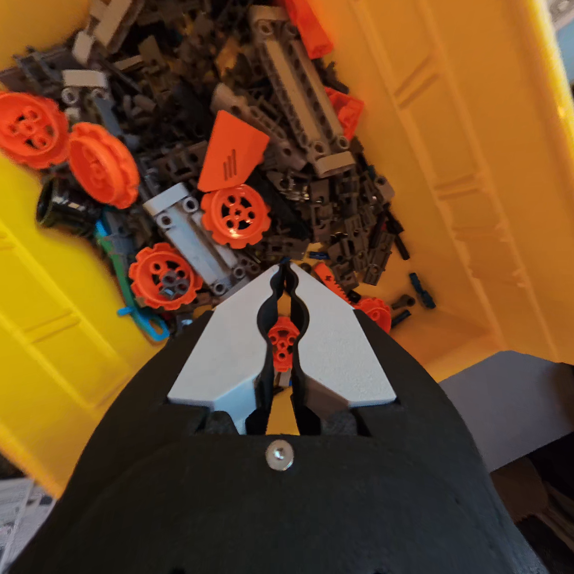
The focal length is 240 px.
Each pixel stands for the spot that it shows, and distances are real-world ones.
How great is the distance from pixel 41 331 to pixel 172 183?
0.329 ft

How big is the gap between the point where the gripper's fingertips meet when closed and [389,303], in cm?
9.0

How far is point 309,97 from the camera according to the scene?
0.128m

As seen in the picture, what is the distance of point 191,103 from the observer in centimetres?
12.8

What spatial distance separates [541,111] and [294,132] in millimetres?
101

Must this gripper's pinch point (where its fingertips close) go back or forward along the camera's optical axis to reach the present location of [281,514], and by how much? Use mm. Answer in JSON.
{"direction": "back", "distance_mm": 110}

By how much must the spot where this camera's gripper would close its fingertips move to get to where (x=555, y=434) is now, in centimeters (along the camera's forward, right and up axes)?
(6.7, 24.5, -14.9)

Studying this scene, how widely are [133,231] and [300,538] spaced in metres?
0.166

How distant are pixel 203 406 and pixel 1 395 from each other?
92 mm

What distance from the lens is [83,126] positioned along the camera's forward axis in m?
0.115

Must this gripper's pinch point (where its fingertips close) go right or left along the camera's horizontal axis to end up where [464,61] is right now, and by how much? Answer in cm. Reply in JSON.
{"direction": "right", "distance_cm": 6.0}

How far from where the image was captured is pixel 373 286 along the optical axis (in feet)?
0.598

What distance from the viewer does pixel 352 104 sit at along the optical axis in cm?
12.8

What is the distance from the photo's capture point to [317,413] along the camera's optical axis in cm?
7.2

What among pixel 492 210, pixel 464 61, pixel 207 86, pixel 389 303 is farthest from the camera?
pixel 389 303

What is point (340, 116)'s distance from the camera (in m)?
0.127

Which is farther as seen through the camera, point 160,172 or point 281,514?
point 160,172

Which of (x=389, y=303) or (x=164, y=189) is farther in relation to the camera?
(x=389, y=303)

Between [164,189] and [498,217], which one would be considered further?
[164,189]

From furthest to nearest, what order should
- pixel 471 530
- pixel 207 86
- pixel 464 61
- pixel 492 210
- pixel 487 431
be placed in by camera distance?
pixel 487 431 > pixel 207 86 > pixel 492 210 > pixel 464 61 > pixel 471 530

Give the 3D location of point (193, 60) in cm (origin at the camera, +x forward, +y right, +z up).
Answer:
(13.6, -5.3, 12.8)

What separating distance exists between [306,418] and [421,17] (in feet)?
0.645

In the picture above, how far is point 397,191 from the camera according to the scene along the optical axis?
146mm

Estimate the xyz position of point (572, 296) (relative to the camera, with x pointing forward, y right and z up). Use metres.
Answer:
(0.092, 0.109, -0.003)

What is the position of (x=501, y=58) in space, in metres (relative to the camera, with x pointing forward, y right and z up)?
(0.072, 0.064, 0.068)

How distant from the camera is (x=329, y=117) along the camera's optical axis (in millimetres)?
124

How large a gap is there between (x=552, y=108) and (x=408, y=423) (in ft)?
0.316
